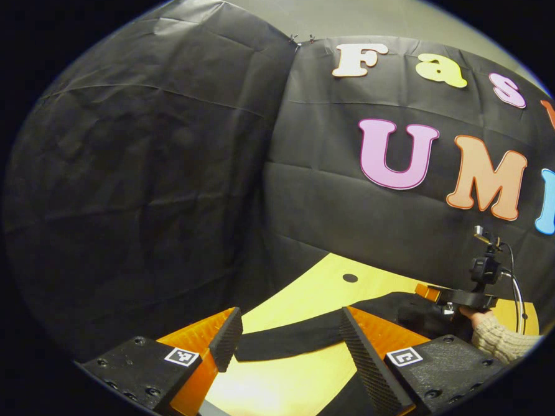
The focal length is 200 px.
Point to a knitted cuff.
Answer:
[502,342]

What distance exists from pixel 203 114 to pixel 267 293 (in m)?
1.05

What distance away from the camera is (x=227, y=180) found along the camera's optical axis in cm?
73.4

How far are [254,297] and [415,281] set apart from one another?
80.6 centimetres

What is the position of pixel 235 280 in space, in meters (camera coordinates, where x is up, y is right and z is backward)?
(-0.376, -0.200, -0.845)

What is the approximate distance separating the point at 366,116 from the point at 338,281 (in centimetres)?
75.9

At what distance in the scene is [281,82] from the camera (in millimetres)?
882

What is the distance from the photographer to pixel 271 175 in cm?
99.0

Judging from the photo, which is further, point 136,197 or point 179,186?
point 179,186

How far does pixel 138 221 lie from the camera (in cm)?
45.6

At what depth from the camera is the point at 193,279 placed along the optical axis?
0.64 meters

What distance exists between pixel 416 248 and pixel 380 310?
0.37m

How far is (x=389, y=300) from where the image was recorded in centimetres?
43.7

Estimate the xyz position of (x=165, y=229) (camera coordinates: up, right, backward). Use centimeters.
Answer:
(-7.2, -34.9, -53.7)

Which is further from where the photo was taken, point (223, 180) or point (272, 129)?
point (272, 129)

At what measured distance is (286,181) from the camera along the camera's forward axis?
3.145 feet

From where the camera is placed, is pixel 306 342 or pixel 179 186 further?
pixel 179 186

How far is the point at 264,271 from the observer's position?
40.82 inches
